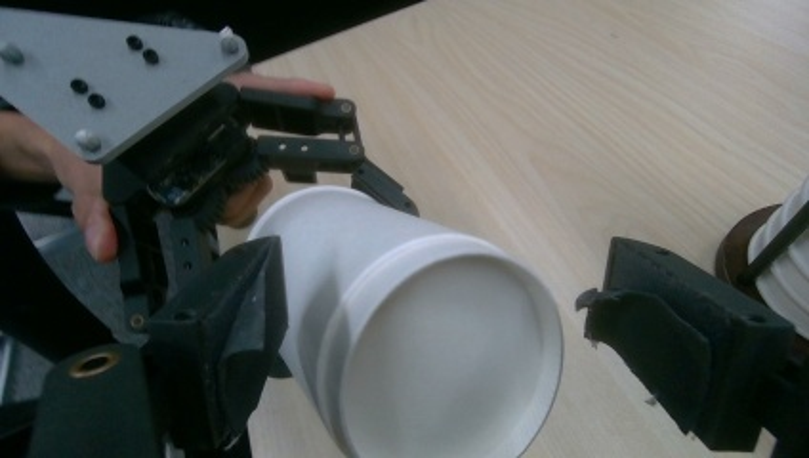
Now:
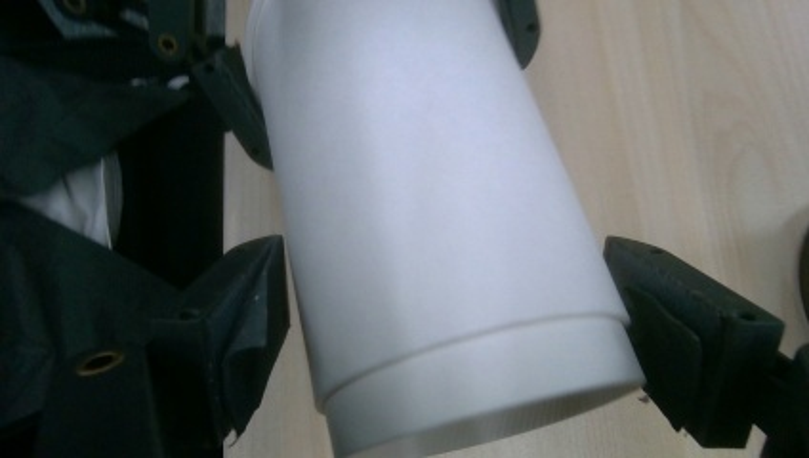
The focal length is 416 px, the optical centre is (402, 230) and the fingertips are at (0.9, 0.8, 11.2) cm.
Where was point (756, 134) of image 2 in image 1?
[632, 218]
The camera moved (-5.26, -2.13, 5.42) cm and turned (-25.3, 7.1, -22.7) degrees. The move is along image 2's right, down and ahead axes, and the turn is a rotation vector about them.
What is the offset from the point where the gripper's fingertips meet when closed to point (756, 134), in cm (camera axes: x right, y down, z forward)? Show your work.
Same point in image 1: (632, 218)
Lens distortion: small
With the camera's turn undone = (632, 218) rotated by (25.3, -7.1, 22.7) degrees = (605, 117)
Parallax in x = 605 - 756 = -151 px
Pixels from centre = 605 - 402 = 203 px
Depth = (focal length · move right - pixels from centre · move ahead) / parallax = (416 · (-5.26) - 203 · 5.42) / (-151) = (-2188.16 - 1100.26) / (-151) = -3288.42 / (-151) = 21.8 cm
Right of the camera ≈ 18.8 cm
Down from the camera ≈ -5.1 cm
Offset = (right, down, depth) - fingertips = (18.8, -5.1, 21.8) - (0.9, 0.8, 11.2) = (17.9, -5.9, 10.6) cm
Is that point where the fingertips would close? no
